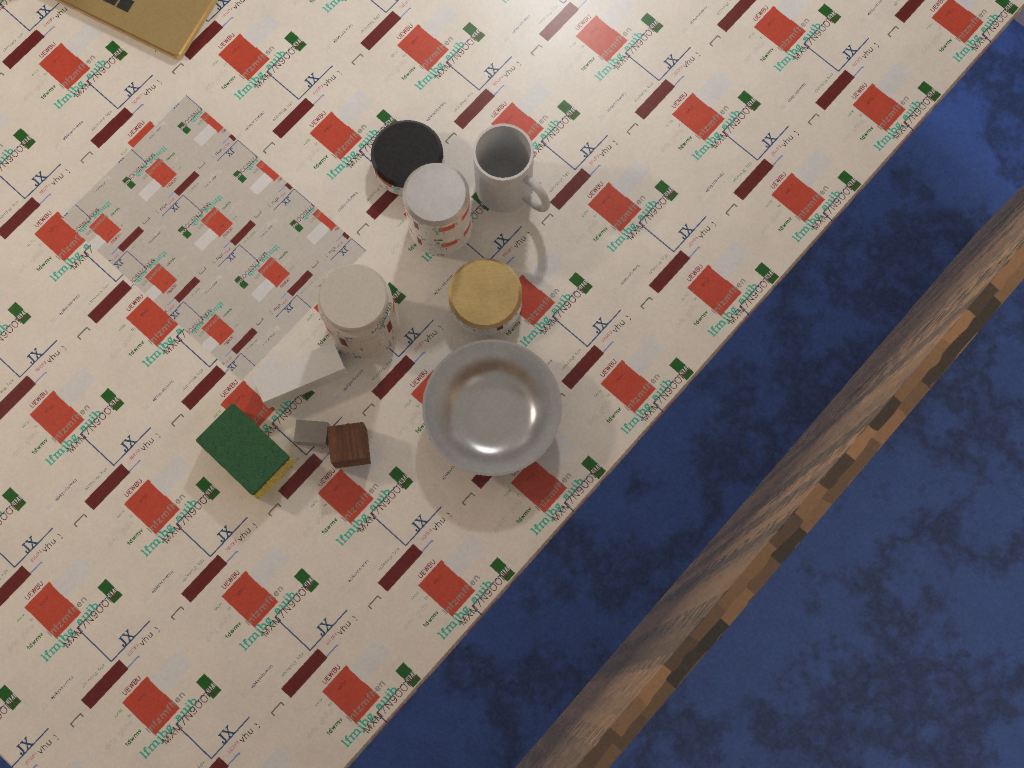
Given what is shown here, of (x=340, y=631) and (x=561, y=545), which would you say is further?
(x=561, y=545)

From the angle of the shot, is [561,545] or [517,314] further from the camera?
[561,545]

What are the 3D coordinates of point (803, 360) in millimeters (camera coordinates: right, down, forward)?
(512, -41, 2388)

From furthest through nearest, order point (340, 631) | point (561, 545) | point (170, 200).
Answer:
point (561, 545)
point (170, 200)
point (340, 631)

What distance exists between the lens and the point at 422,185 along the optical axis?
1.497 m

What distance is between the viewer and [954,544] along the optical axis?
2.314 metres

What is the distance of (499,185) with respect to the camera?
1.522m

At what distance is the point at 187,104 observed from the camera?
1.638 meters

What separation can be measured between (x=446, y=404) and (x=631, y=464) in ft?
2.828

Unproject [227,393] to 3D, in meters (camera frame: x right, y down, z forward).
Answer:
(-0.326, 0.011, 1.557)

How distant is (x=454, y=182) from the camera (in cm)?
149.7

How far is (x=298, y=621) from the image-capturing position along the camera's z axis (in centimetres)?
149.8

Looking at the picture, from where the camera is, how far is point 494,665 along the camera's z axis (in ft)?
7.450

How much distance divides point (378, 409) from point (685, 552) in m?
0.919

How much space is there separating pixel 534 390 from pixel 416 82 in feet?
1.347

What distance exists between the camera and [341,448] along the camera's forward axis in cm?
150.1

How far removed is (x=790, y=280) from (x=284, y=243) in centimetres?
112.4

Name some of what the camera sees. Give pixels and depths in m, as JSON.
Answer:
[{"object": "sponge", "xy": [245, 451], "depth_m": 1.503}]
